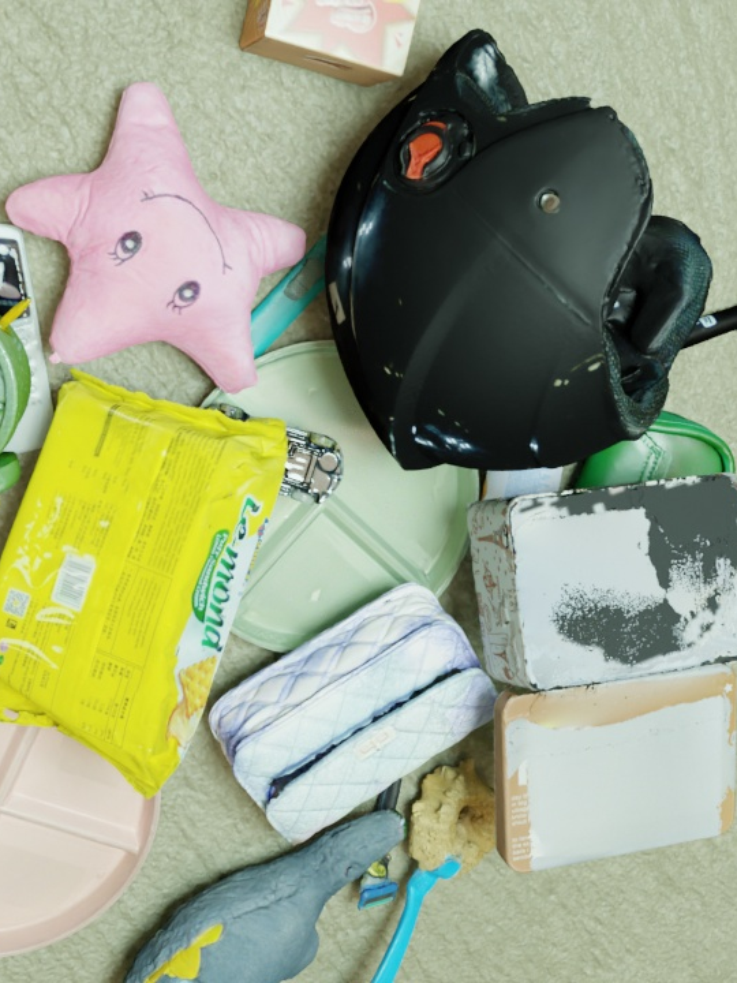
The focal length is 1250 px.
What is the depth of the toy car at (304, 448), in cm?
84.2
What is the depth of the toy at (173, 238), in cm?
80.2
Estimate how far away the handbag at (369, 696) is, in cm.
89.8
